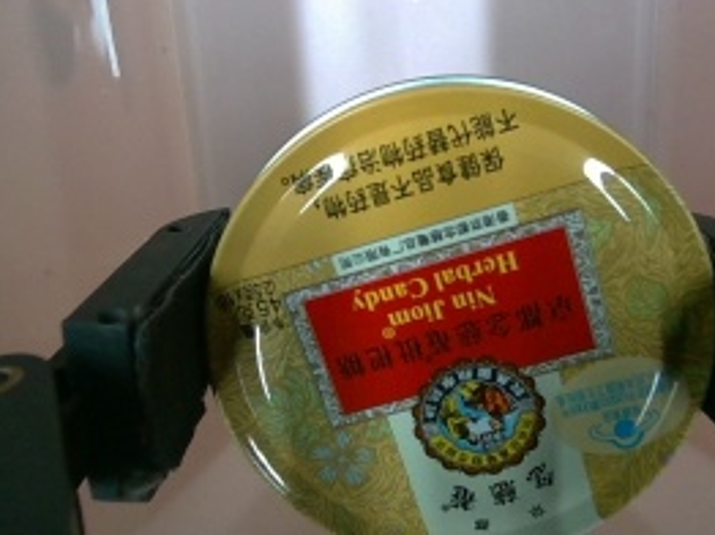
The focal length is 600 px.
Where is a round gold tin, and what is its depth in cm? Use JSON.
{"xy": [462, 293], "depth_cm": 6.8}
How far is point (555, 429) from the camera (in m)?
0.07
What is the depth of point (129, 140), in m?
0.18
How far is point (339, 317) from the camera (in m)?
0.07
